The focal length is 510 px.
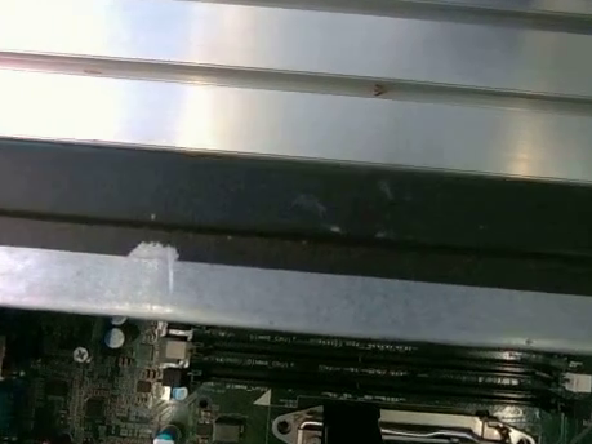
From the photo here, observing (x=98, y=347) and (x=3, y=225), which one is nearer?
(x=3, y=225)

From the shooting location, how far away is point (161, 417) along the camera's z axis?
20.0cm

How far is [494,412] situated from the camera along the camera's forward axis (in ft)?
0.641

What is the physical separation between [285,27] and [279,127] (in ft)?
0.154

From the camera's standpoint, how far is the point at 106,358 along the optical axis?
20.4cm

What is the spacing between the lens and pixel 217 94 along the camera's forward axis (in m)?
0.240

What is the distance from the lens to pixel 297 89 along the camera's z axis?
24.0 centimetres

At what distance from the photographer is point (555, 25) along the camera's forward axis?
0.239 m

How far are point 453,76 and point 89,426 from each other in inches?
8.54

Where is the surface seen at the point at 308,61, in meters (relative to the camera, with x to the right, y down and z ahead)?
(0.006, -0.075, 0.240)

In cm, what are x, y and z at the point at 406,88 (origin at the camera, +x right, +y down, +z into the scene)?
(5.3, -6.3, 24.1)

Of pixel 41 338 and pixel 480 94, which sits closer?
pixel 41 338

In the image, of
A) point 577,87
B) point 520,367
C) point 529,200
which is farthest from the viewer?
point 577,87

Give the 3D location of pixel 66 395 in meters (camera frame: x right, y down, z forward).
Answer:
(-0.090, 0.068, 0.202)

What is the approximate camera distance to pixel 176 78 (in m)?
0.241

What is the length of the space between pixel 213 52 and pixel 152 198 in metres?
0.200

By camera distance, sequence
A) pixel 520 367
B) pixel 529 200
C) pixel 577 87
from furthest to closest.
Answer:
pixel 577 87
pixel 520 367
pixel 529 200

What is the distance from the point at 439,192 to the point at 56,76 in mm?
235

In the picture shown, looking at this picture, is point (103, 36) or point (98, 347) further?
point (103, 36)

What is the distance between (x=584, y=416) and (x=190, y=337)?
157mm

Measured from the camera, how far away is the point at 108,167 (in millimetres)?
57

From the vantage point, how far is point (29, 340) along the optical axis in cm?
20.1

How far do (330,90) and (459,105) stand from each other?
6.1 cm
